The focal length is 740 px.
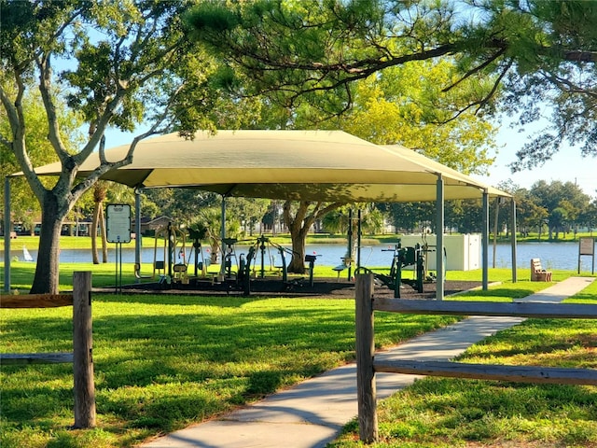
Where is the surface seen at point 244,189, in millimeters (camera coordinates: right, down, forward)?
(-1511, -959, 20922)

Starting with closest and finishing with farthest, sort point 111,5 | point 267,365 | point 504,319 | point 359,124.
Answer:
point 267,365
point 504,319
point 111,5
point 359,124

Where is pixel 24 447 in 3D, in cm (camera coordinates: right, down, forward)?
(-164, 134, 446)

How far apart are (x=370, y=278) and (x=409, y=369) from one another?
1.98 ft

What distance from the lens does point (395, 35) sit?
841 centimetres

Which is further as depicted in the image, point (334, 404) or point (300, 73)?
point (300, 73)

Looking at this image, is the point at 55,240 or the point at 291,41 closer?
the point at 291,41

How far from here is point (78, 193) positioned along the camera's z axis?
1466 centimetres

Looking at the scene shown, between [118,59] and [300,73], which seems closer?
[300,73]

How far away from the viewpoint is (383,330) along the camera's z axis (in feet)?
30.9

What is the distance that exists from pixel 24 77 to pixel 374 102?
1052 centimetres

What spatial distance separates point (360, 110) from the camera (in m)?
23.5

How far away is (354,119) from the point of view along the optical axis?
22672 mm

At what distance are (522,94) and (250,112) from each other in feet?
18.4

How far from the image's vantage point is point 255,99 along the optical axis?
10680mm

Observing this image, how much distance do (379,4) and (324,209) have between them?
1553 centimetres

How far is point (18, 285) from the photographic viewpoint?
17.5 metres

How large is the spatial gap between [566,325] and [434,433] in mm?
6278

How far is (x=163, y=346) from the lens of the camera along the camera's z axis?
319 inches

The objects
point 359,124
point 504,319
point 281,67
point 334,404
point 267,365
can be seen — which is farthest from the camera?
point 359,124

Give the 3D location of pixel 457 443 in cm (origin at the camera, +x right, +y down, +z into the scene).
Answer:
(97, 134, 454)

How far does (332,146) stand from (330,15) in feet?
21.3

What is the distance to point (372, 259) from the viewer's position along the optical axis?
43969mm
